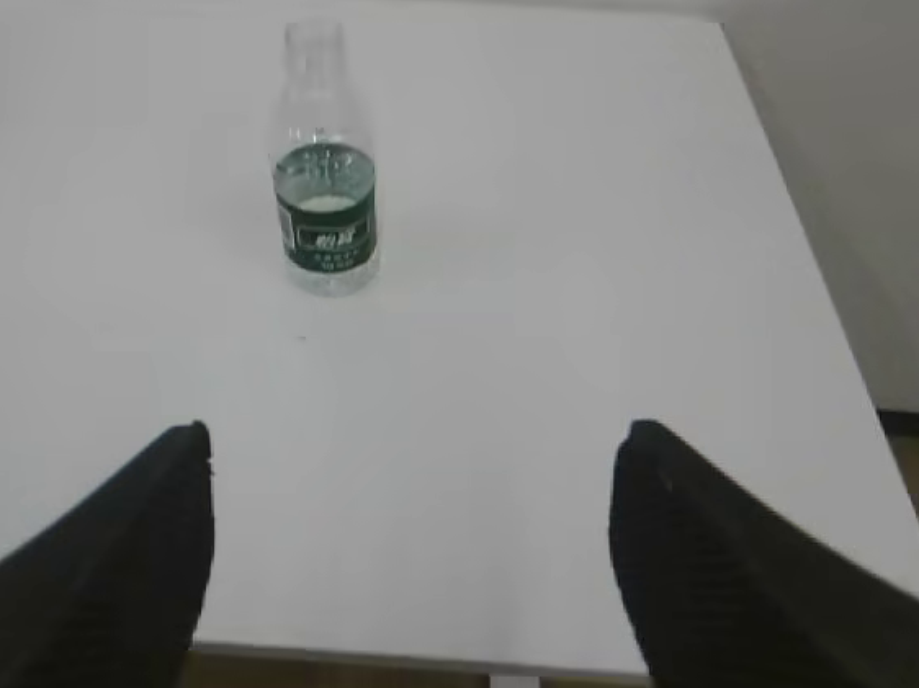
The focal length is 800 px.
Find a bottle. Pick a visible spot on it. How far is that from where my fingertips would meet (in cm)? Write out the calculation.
Where the fingertips would meet: pixel (406, 449), depth: about 12.1 cm
Bottle: pixel (321, 159), depth: about 43.0 cm
Ahead = object depth - fingertip depth = 43.0 - 12.1 = 30.9 cm
Right of the fingertips: about -4.8 cm
Down from the fingertips: about -9.1 cm
Total distance = sqrt(ahead^2 + right^2 + down^2) = sqrt(30.9^2 + (-4.8)^2 + (-9.1)^2) = 32.6 cm
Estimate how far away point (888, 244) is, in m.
0.94
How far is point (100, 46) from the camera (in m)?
0.67
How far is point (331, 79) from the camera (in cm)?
40.9
